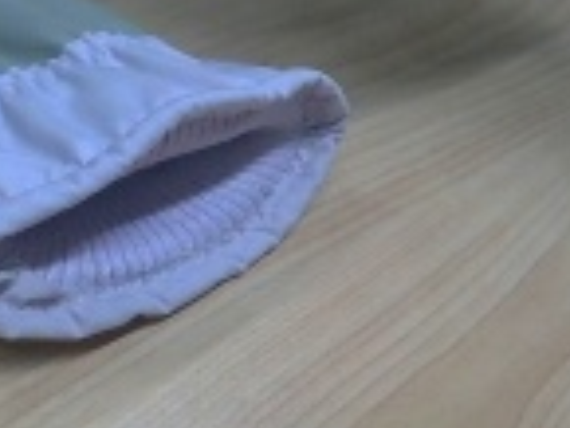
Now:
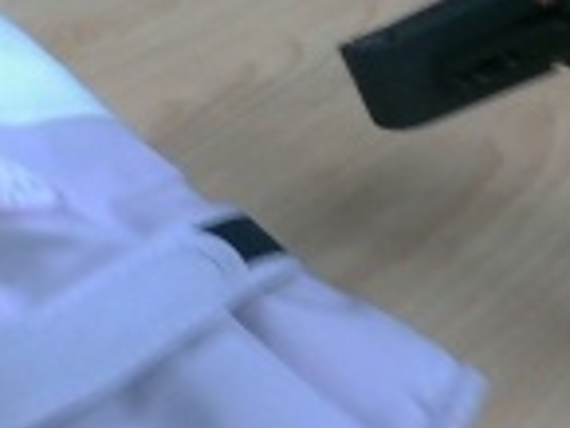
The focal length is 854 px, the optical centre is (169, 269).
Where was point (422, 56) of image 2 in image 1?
moved
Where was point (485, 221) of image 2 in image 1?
[460, 38]
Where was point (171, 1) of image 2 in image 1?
out of view
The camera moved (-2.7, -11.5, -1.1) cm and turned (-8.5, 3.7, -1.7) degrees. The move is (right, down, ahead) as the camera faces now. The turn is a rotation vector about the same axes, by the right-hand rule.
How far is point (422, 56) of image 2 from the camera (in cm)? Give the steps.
Match in image 1: it moved, so can't triangulate
Depth ≈ 17.6 cm
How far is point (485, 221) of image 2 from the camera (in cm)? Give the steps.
Match in image 1: (460, 38)
Lens distortion: small
Without the rotation = (460, 38) rotated by (8.5, -3.7, 1.7) degrees = (422, -90)
Shift in y = -90 − 221 = -311 px
Pixels from centre = -90 − 269 = -359 px
Depth = (focal length × move down − pixels from centre × move ahead) / shift = (854 × (-11.5) − (-359) × (-1.1)) / (-311) = (-9821 − 394.9) / (-311) = -10215.9 / (-311) = 32.8 cm
